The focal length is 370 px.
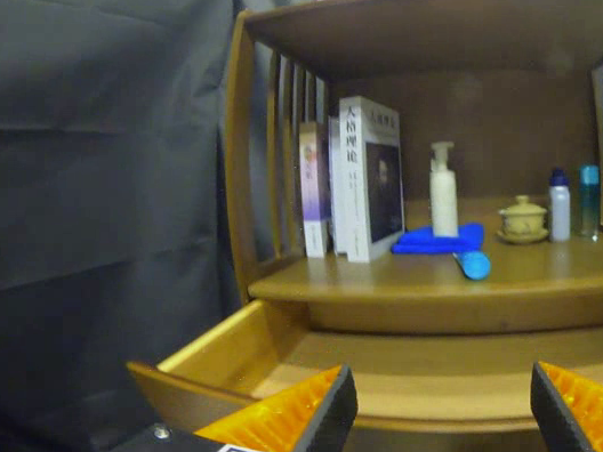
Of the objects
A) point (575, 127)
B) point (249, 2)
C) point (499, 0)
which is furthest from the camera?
point (249, 2)

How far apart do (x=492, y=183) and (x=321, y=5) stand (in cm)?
48.6

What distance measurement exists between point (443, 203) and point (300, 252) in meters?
0.25

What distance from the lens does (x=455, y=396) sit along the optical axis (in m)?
0.33

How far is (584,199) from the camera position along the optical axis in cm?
48.6

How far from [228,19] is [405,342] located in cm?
140.5

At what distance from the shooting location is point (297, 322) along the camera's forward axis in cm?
52.0

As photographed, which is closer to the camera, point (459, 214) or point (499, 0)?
point (499, 0)

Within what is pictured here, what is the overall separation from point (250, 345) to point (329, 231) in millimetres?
281

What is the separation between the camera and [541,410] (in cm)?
10.2

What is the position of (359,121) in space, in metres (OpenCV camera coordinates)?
(0.076, -0.170, 0.511)

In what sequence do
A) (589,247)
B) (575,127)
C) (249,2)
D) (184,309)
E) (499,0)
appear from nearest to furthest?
(499,0) < (589,247) < (575,127) < (184,309) < (249,2)

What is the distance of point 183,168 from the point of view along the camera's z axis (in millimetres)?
1076

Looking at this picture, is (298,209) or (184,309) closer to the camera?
(298,209)

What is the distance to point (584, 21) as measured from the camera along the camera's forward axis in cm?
30.8

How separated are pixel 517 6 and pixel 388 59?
0.28 metres

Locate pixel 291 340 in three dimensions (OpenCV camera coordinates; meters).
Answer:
(-0.023, 0.179, 0.500)

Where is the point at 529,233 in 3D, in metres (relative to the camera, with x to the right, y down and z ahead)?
(0.353, 0.016, 0.508)

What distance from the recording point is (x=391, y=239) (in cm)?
60.7

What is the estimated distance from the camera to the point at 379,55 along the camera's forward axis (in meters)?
0.55

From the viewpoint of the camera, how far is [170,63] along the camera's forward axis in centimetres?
106.6

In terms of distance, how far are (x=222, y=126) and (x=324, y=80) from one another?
0.53 metres

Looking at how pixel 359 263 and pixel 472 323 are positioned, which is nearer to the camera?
pixel 472 323
